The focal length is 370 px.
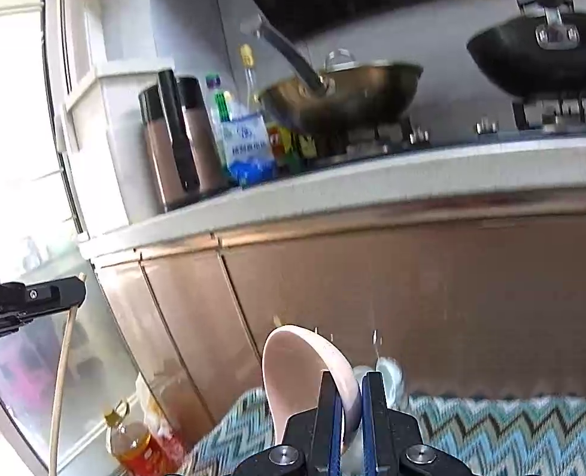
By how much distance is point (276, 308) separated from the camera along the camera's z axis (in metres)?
0.570

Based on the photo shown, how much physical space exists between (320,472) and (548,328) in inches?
16.23

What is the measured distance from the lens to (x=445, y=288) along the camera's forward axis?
411 mm

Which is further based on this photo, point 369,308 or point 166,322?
point 166,322

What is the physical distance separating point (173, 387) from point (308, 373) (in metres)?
0.889

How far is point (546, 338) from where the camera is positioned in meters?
0.356

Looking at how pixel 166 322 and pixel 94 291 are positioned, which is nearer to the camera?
pixel 166 322

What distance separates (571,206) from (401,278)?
0.223 meters

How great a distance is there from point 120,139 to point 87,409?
895 millimetres

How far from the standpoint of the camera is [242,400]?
0.599m

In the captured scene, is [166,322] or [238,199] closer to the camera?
[238,199]

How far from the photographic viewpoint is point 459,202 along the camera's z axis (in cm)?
36.9

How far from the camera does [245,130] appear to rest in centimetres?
80.1

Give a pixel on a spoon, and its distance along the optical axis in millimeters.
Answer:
[306,376], 131 millimeters

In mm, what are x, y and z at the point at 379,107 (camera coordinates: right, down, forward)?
(149, -242, 634)

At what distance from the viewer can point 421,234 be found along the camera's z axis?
0.406 metres

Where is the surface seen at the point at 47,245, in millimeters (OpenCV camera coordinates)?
(-787, -7, 989)

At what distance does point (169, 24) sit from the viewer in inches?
35.94
